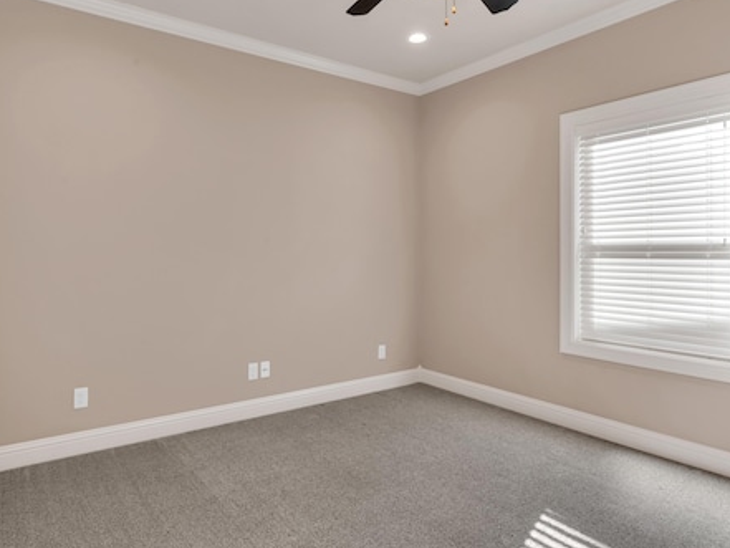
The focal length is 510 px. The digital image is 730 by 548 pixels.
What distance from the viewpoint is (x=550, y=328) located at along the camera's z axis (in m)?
3.92

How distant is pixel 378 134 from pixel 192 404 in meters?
2.81

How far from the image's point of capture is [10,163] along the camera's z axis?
112 inches

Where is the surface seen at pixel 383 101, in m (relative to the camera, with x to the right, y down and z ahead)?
(0.16, -1.61, 4.68)

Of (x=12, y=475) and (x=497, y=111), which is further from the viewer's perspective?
(x=497, y=111)

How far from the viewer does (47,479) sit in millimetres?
2806

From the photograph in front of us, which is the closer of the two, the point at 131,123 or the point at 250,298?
the point at 131,123

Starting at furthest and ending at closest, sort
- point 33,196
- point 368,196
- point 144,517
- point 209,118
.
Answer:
point 368,196 → point 209,118 → point 33,196 → point 144,517

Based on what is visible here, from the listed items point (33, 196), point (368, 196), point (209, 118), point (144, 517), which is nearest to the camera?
point (144, 517)

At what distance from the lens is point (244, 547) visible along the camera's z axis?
2254 millimetres

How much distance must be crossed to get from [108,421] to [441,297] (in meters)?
2.92

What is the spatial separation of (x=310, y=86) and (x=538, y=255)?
230cm

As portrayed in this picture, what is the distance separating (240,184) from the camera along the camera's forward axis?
379 cm

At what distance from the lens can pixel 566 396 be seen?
383 centimetres

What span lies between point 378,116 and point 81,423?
341 cm

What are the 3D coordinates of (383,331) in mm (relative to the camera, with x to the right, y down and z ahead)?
(161, 532, 4768)

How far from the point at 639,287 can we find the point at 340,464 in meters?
2.24

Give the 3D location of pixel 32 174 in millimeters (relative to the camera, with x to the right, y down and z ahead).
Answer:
(-1997, -597, 2916)

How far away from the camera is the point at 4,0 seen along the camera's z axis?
279 cm

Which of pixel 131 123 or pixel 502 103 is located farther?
pixel 502 103

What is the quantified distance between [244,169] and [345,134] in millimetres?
1066

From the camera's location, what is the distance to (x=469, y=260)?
4502 mm

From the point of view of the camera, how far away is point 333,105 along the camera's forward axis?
4337 mm
